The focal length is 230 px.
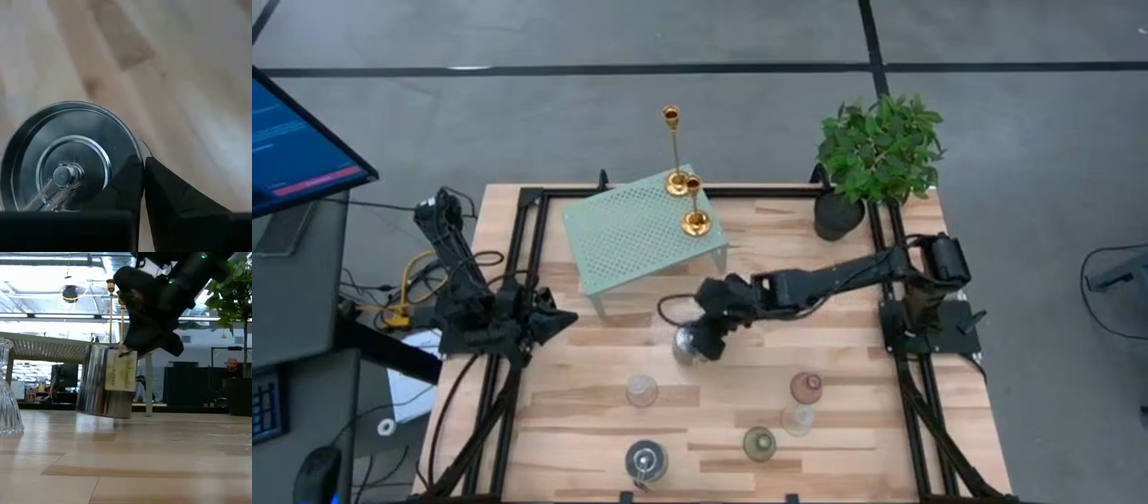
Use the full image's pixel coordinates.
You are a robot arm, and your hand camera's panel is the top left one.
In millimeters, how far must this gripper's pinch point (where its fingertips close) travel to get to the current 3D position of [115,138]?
21

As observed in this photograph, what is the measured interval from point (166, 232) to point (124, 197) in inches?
0.67

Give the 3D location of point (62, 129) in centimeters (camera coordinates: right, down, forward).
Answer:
(-3.5, 0.2, 12.5)

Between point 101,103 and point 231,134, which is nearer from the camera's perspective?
point 231,134

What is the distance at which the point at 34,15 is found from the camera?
0.293 metres

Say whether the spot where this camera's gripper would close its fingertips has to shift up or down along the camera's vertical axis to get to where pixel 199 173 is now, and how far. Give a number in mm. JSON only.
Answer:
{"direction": "down", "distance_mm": 21}

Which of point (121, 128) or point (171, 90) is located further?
point (171, 90)

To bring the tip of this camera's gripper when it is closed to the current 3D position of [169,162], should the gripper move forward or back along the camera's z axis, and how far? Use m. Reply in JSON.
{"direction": "forward", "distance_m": 0.089}

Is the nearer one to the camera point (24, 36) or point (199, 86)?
point (199, 86)

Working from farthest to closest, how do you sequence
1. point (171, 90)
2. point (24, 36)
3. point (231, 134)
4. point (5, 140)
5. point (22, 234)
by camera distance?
point (24, 36) → point (5, 140) → point (171, 90) → point (231, 134) → point (22, 234)

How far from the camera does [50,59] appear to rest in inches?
10.43

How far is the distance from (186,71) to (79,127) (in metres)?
0.137

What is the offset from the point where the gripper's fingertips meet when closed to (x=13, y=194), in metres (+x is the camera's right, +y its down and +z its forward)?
(-0.070, 0.018, 0.012)

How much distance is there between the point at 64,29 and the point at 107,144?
21.0cm

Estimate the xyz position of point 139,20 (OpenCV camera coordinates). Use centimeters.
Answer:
(1.5, -11.6, 25.0)

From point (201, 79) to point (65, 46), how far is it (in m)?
0.159

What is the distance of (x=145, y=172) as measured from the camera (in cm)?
9.0

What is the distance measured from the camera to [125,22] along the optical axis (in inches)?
9.98

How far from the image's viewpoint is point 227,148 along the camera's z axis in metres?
0.190

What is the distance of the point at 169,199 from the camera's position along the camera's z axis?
0.215 ft

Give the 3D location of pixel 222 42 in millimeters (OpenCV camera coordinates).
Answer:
(92, -80, 219)

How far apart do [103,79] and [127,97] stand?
35mm

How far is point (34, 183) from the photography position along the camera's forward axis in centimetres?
12.2

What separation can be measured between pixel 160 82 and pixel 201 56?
0.155 ft

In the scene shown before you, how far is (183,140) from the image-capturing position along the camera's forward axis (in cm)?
20.1

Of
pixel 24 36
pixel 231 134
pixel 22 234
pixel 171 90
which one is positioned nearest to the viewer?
pixel 22 234

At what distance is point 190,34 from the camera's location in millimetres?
230
